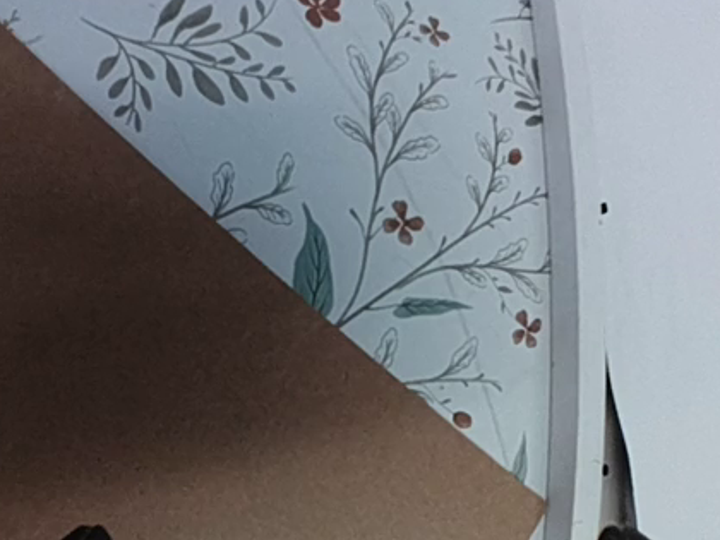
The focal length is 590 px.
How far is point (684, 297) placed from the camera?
253mm

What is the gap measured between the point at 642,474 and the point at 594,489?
0.166 ft

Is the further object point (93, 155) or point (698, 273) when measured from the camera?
point (698, 273)

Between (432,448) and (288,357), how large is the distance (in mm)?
58

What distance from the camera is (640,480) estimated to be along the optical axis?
0.227 metres

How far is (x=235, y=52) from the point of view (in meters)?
0.169

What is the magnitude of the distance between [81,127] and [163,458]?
94 mm

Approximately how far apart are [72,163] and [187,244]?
0.130 feet

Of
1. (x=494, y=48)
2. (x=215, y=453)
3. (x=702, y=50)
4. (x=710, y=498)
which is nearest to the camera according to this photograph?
(x=215, y=453)

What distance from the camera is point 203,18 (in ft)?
0.543

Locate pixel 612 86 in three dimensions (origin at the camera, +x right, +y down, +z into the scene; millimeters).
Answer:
(117, -85, 245)

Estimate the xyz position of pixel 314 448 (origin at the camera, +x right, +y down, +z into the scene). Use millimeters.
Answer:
(-13, 52, 166)

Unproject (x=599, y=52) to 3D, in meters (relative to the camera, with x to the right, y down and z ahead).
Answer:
(0.111, -0.101, 0.244)

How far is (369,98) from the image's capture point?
7.39 inches

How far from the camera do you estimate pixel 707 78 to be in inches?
11.41

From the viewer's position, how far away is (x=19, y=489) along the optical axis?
12.9 centimetres

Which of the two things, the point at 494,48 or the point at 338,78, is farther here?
the point at 494,48

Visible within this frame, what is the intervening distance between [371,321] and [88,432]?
0.090 meters

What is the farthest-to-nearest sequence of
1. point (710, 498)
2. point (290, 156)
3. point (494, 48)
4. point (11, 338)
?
1. point (710, 498)
2. point (494, 48)
3. point (290, 156)
4. point (11, 338)

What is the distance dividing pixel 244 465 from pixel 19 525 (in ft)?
0.217

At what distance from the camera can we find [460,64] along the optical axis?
0.207 metres

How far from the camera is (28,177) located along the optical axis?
0.139 metres

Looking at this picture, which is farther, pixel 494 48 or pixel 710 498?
pixel 710 498
